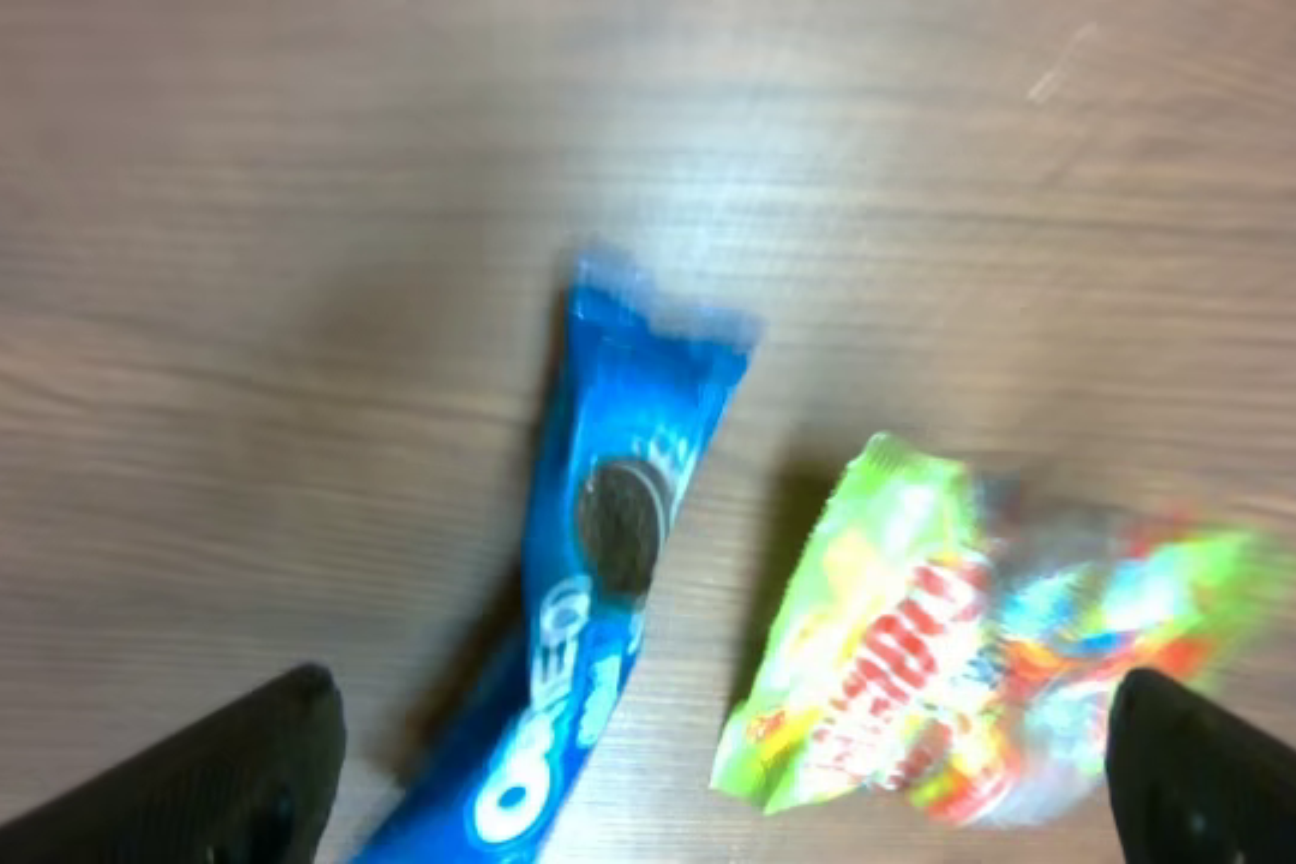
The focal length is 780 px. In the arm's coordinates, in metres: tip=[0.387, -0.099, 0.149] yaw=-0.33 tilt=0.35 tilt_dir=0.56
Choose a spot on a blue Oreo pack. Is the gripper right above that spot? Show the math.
Blue Oreo pack: at (656, 358)
Where the gripper would land: (611, 477)
Offset right in the image ≈ 0.014 m
Offset up in the image ≈ 0.030 m
Image right, in the arm's axes = (cos(yaw), sin(yaw)) = (cos(-0.33), sin(-0.33)) = (0.946, -0.324)
Image up, in the arm's axes = (-sin(yaw), cos(yaw)) = (0.324, 0.946)
Move = offset right × image right + offset up × image up = 0.014 × (0.946, -0.324) + 0.030 × (0.324, 0.946) = (0.023, 0.024) m
New position = tip + move = (0.387, -0.099) + (0.023, 0.024) = (0.410, -0.075) m
Length of the move = √(0.023² + 0.024²) = 0.033 m
Lined up (within 0.02 m)? 0.033 ≥ 0.02, so no
